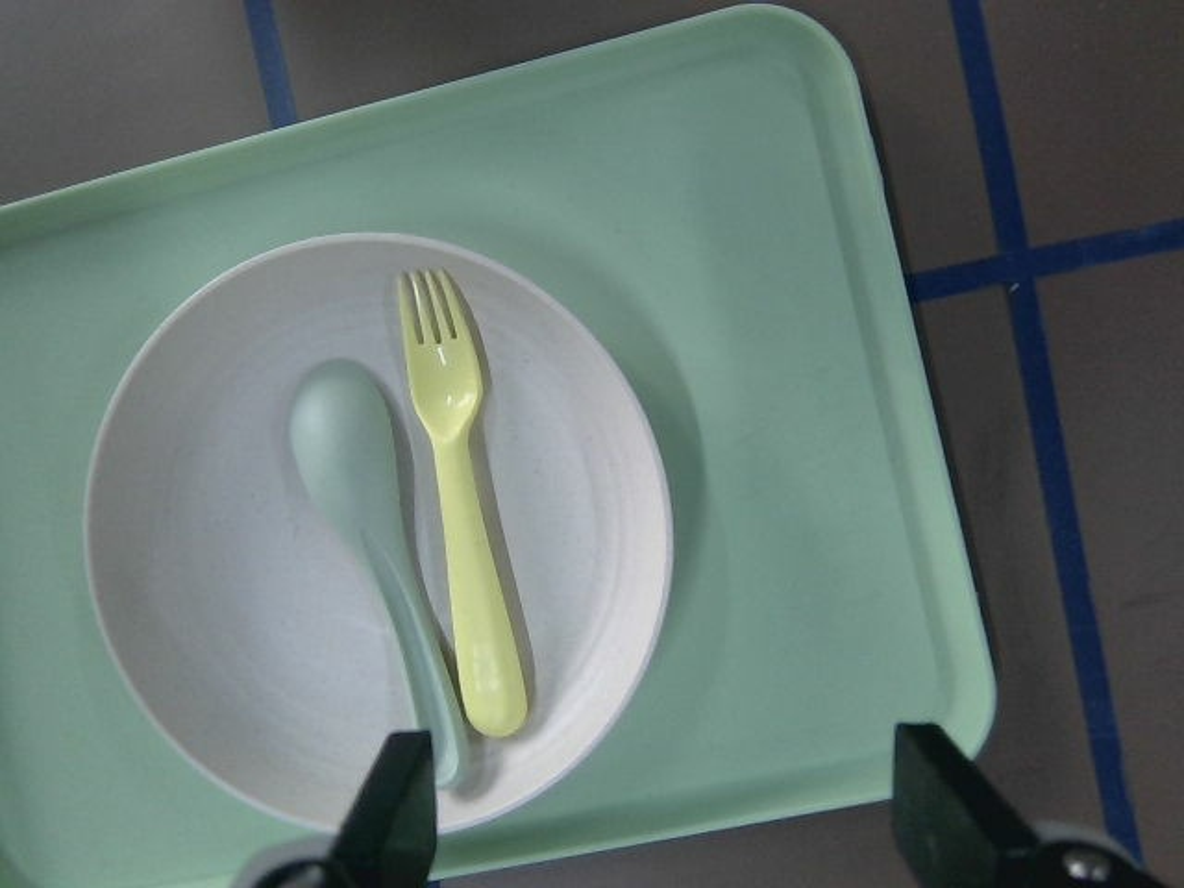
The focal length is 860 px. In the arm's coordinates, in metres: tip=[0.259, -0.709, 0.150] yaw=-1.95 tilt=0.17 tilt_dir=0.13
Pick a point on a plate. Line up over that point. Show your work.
Plate: at (252, 642)
Going straight down, the gripper lands at: (668, 629)
Error right in the picture: about -0.146 m
Error up in the picture: about -0.003 m
Picture right, in the arm's axes = (cos(yaw), sin(yaw)) = (cos(-1.95), sin(-1.95)) = (-0.370, -0.929)
Picture up, in the arm's axes = (-sin(yaw), cos(yaw)) = (0.929, -0.370)
Move = error right * picture right + error up * picture up = -0.146 * (-0.370, -0.929) + (-0.003) * (0.929, -0.370) = (0.051, 0.137) m
New position = tip + move = (0.259, -0.709) + (0.051, 0.137) = (0.310, -0.572) m
Length of the move = sqrt(0.051^2 + 0.137^2) = 0.146 m
Lined up to begin with (within 0.02 m)? 0.146 >= 0.02, so no
